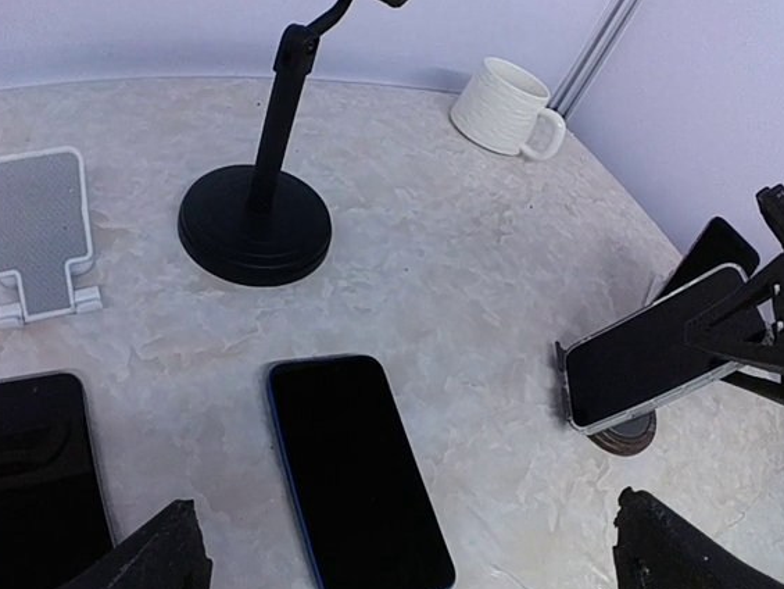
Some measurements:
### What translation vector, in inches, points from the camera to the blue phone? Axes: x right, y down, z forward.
(-1.0, 4.0, 9.6)

